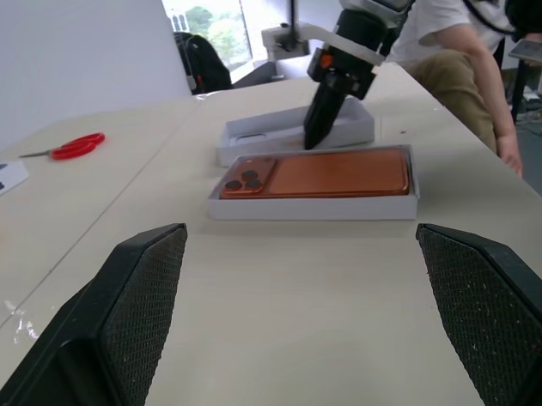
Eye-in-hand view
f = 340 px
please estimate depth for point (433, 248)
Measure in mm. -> Roughly 91 mm.
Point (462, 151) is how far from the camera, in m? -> Roughly 0.32 m.
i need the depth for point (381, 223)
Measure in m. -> Roughly 0.25 m.
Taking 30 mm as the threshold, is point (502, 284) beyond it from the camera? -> Yes.
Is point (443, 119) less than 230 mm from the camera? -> No.
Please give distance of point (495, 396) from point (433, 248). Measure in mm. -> Roughly 36 mm.
